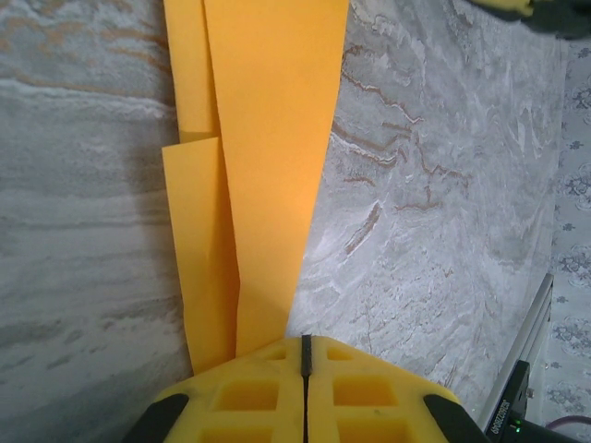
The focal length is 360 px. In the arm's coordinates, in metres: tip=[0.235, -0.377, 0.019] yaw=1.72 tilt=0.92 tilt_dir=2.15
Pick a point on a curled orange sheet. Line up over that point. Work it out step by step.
Curled orange sheet: at (273, 73)
Where the gripper would land: (285, 350)
Error right in the image ≈ -0.013 m
Error up in the image ≈ 0.067 m
Image right, in the arm's axes = (cos(yaw), sin(yaw)) = (cos(1.72), sin(1.72)) = (-0.149, 0.989)
Image up, in the arm's axes = (-sin(yaw), cos(yaw)) = (-0.989, -0.149)
Move = error right × image right + error up × image up = -0.013 × (-0.149, 0.989) + 0.067 × (-0.989, -0.149) = (-0.064, -0.023) m
Goal = tip + move = (0.235, -0.377) + (-0.064, -0.023) = (0.171, -0.400) m
Distance to move = √((-0.064)² + (-0.023)²) = 0.068 m
Lined up already (within 0.02 m)? 0.068 ≥ 0.02, so no
